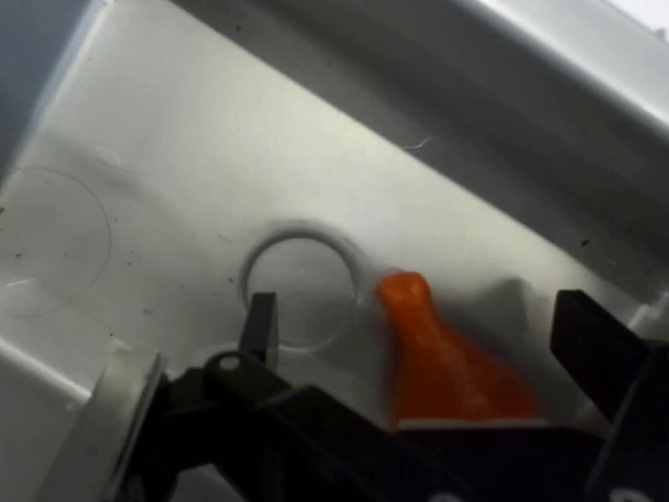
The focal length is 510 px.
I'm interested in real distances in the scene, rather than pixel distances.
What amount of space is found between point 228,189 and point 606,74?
0.400 ft

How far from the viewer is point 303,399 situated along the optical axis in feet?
0.318

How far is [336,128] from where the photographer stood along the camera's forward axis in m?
0.178

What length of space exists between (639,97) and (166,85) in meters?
0.143

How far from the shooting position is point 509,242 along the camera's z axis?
0.591 feet

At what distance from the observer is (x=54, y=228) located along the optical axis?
0.184 metres

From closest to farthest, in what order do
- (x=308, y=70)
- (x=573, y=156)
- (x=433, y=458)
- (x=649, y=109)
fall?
1. (x=433, y=458)
2. (x=649, y=109)
3. (x=573, y=156)
4. (x=308, y=70)

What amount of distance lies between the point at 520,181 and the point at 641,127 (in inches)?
2.73

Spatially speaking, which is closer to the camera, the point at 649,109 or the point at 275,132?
the point at 649,109

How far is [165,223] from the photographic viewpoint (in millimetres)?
183

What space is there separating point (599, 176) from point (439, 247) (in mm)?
57

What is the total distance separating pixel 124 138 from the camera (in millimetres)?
180

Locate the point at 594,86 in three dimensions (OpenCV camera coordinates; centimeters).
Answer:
(5.3, -3.3, 10.4)

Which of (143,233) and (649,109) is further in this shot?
(143,233)

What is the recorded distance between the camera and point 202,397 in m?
0.111

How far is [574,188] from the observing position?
0.158 metres

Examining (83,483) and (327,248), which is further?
(327,248)

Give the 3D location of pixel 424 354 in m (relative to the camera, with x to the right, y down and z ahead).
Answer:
(0.030, 0.035, 0.174)

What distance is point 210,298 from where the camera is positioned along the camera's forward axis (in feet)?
0.608

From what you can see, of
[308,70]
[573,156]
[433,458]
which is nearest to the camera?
[433,458]

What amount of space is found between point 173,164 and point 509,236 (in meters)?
0.121

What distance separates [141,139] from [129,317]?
64 mm

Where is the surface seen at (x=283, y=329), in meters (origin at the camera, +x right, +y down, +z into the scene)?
(-0.018, 0.028, 0.185)
